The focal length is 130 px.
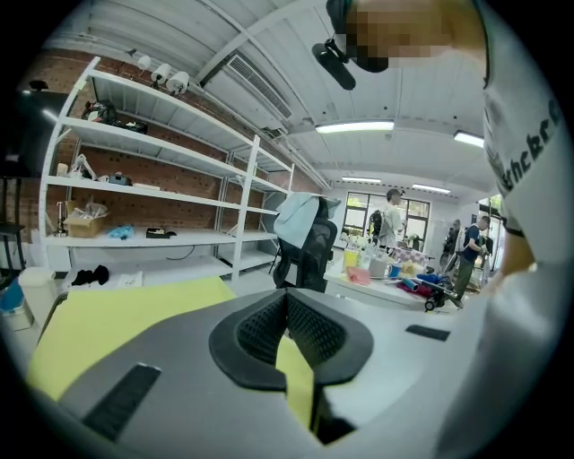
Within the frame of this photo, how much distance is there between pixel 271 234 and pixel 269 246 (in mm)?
313

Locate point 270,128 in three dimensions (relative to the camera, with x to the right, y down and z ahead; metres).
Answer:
(-0.247, -1.769, 2.188)

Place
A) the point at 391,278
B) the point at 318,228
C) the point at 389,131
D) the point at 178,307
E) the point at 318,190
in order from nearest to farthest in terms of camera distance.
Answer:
the point at 178,307 < the point at 391,278 < the point at 318,228 < the point at 389,131 < the point at 318,190

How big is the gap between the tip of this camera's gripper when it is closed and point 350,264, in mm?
600

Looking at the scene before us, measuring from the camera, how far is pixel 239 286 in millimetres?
1601

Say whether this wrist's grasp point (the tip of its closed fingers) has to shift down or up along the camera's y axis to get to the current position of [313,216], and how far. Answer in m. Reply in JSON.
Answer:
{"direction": "up", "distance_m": 0.102}

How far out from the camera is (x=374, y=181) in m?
3.679

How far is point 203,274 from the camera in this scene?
4.492 feet

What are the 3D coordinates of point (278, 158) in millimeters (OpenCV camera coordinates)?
(-127, -1581, 3043)

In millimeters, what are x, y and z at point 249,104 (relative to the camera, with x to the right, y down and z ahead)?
(-500, -1766, 1568)

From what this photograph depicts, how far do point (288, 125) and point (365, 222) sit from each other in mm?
4608

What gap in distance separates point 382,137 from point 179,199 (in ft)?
11.130

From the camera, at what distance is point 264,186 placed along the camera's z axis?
7.388 feet

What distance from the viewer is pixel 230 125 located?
6.091 ft

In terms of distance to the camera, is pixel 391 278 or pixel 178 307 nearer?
pixel 178 307

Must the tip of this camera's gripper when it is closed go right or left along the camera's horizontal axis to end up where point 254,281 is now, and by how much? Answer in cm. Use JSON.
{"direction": "left", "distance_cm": 43.1}

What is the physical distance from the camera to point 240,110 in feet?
5.634

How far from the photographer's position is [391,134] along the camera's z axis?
6.107 ft

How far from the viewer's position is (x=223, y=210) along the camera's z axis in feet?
6.938

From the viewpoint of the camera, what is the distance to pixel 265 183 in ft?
6.332

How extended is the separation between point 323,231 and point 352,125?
1814mm

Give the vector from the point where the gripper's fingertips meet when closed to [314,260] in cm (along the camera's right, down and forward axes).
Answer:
(21.7, 21.5, 85.2)

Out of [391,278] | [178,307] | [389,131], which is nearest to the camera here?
[178,307]

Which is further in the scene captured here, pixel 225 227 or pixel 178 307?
pixel 225 227

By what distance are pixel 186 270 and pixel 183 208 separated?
0.820 metres

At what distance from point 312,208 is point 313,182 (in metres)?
4.450
